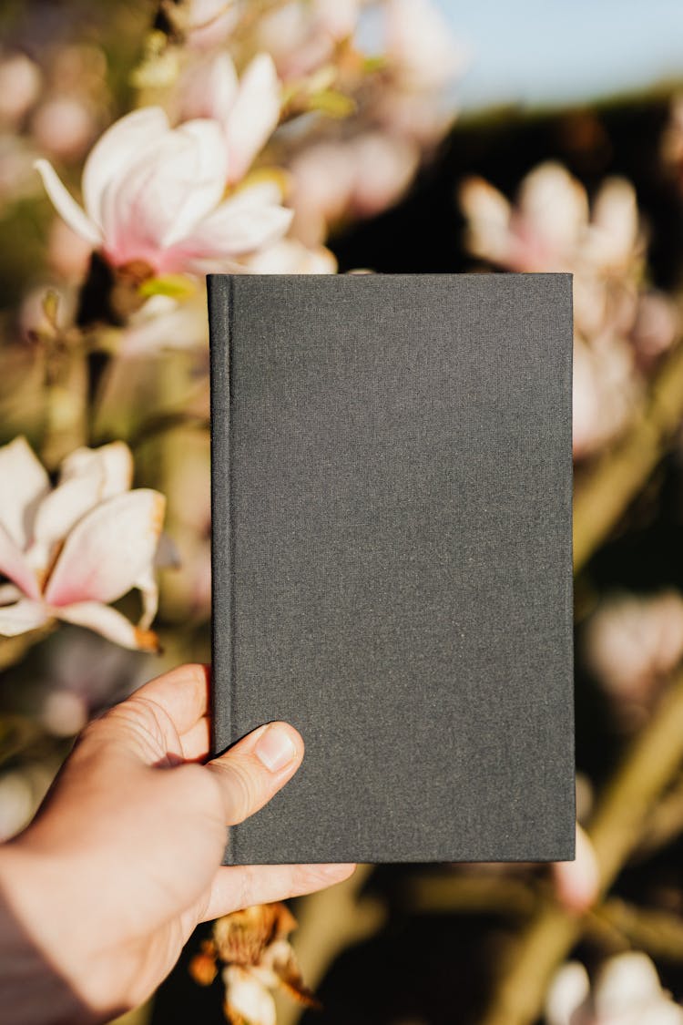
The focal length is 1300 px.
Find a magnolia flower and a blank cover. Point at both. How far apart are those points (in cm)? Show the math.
Magnolia flower: at (167, 197), depth ≈ 50.7 cm
Blank cover: at (397, 560), depth ≈ 48.0 cm
Difference across the image ≈ 16.7 cm
Depth difference = 50.7 - 48.0 = 2.7 cm
Total distance = √(difference across the image² + depth difference²) = √(16.7² + 2.7²) = 16.9 cm
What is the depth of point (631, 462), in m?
0.63
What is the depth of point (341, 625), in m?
0.48
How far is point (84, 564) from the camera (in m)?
0.51
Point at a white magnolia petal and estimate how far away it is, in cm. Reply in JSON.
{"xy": [165, 193], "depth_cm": 50.6}
